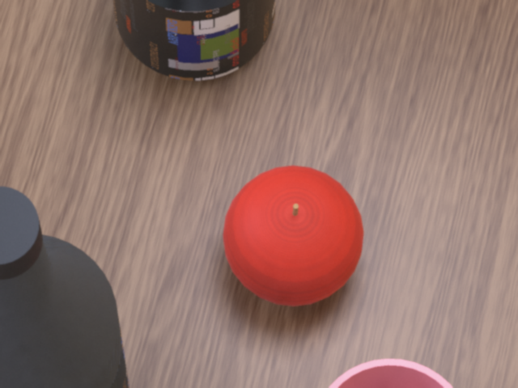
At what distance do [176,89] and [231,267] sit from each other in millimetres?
116

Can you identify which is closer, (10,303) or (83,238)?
(10,303)

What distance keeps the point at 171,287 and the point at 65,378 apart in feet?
0.742

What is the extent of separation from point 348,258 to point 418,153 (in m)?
0.095

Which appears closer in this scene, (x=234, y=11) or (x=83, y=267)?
(x=83, y=267)

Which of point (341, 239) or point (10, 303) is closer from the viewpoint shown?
point (10, 303)

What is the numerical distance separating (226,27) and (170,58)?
0.145 ft

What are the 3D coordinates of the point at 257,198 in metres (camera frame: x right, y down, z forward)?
(-0.001, 0.002, 1.059)

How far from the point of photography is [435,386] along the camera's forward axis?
1.004 metres

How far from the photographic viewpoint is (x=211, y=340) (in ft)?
3.589

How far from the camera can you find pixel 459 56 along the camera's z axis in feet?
3.773

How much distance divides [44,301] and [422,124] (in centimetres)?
34.3

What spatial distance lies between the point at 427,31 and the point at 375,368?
226mm

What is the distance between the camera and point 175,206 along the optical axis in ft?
3.670

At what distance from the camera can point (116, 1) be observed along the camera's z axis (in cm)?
110.8

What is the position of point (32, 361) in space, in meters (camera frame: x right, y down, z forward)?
(-0.088, 0.066, 0.867)

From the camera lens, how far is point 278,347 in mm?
1093

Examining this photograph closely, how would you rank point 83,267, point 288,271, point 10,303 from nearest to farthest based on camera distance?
point 10,303 → point 83,267 → point 288,271

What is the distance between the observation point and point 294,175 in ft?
3.491

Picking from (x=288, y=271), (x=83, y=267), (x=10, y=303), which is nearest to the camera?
(x=10, y=303)

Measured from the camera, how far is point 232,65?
1132 mm

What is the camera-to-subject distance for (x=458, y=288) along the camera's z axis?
1.105 metres

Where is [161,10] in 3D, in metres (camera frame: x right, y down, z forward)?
(-0.047, -0.088, 1.065)
